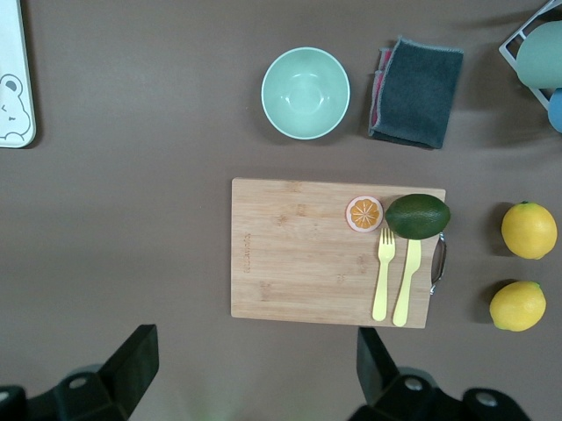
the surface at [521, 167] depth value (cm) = 51.4
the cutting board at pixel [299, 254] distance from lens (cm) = 54.9
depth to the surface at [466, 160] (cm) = 51.6
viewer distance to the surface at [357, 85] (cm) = 50.2
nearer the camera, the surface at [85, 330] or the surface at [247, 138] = surface at [247, 138]
